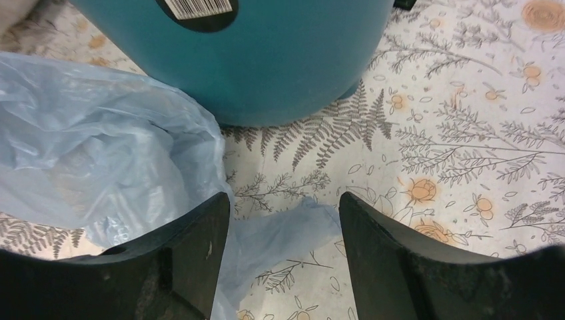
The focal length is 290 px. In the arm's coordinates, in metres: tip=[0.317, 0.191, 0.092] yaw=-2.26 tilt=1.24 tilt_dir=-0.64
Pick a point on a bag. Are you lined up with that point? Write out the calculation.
Bag: at (100, 160)
Going straight down, the gripper lands at: (300, 224)
Offset right in the image ≈ -0.116 m
Offset up in the image ≈ 0.030 m
Image right, in the arm's axes = (cos(yaw), sin(yaw)) = (cos(-2.26), sin(-2.26)) = (-0.636, -0.772)
Image up, in the arm's axes = (-sin(yaw), cos(yaw)) = (0.772, -0.636)
Move = offset right · image right + offset up · image up = -0.116 · (-0.636, -0.772) + 0.030 · (0.772, -0.636) = (0.097, 0.070) m
Target = tip + move = (0.317, 0.191) + (0.097, 0.070) = (0.414, 0.261) m
Length of the move = √(0.097² + 0.070²) = 0.120 m
Lined up (within 0.02 m)? 0.120 ≥ 0.02, so no
